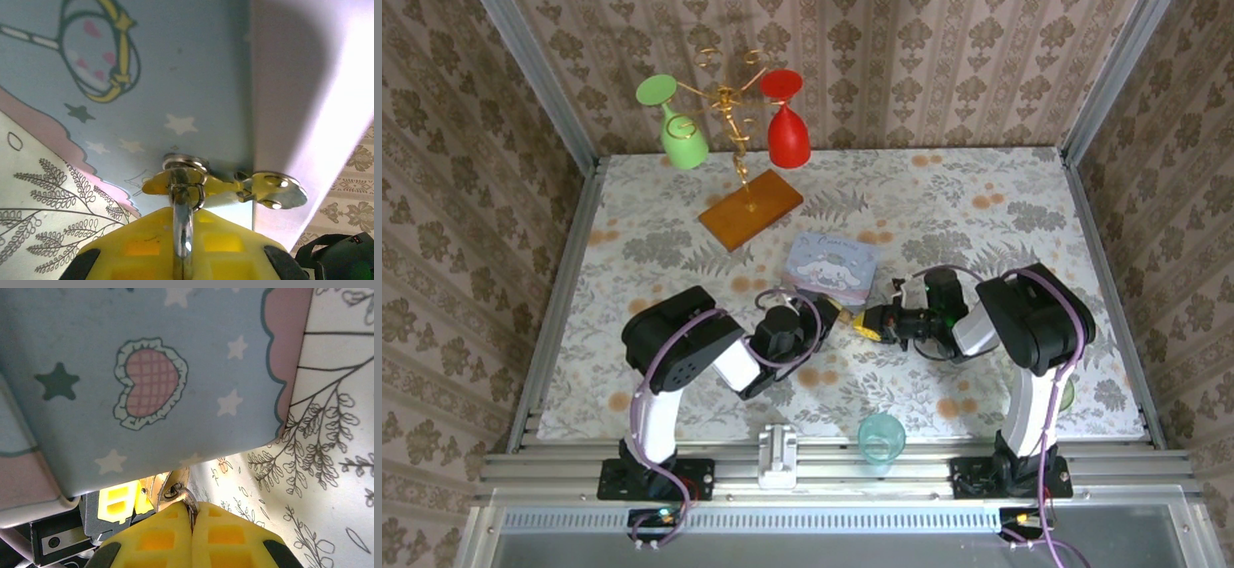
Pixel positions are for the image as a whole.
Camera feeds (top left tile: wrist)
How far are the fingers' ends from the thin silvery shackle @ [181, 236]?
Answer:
Looks like 32 mm.
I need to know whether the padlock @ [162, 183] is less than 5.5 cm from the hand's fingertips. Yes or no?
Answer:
Yes
